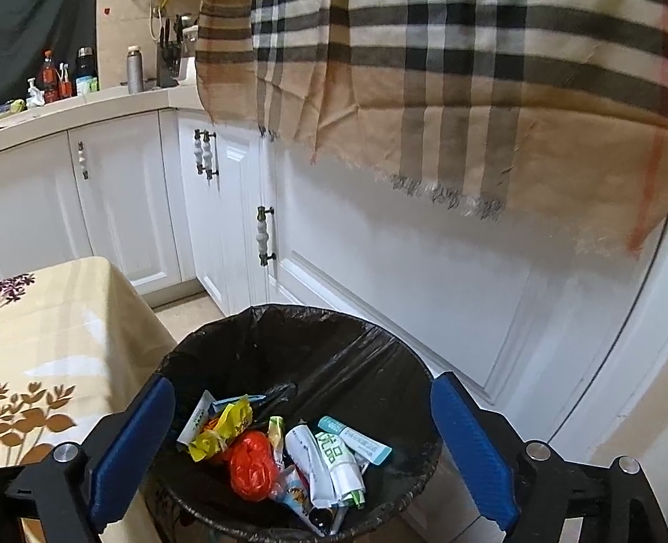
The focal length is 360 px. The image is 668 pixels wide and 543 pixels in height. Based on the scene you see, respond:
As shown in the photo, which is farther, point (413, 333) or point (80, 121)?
point (80, 121)

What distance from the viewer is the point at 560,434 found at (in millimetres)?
286

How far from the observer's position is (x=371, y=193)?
0.42 m

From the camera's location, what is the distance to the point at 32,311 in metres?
0.26

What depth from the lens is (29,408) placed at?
0.17 metres

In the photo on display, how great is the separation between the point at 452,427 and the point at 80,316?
303mm

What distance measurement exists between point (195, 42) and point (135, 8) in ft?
3.95

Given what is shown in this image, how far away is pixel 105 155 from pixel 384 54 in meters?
0.97

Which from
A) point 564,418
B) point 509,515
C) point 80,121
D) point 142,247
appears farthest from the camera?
point 142,247

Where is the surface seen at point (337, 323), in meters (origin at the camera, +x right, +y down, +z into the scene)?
(0.004, 0.059, 0.407)

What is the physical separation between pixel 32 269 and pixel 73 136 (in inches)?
17.71

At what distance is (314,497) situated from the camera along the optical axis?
29.9 cm

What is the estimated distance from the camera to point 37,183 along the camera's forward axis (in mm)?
772

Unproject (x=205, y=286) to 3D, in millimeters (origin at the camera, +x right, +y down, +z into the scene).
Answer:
(-452, 51, 1208)

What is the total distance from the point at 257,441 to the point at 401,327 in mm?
223

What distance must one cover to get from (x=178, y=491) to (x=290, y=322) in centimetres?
23.2

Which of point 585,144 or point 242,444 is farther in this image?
point 242,444

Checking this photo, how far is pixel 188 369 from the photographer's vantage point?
0.35 metres

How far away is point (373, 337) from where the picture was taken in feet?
1.26

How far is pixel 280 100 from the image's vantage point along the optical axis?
1.344ft

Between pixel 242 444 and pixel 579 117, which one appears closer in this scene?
pixel 579 117

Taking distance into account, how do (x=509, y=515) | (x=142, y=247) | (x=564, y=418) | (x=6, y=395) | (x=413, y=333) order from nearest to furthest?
1. (x=509, y=515)
2. (x=6, y=395)
3. (x=564, y=418)
4. (x=413, y=333)
5. (x=142, y=247)

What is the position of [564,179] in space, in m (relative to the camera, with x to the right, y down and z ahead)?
(0.161, -0.064, 0.207)
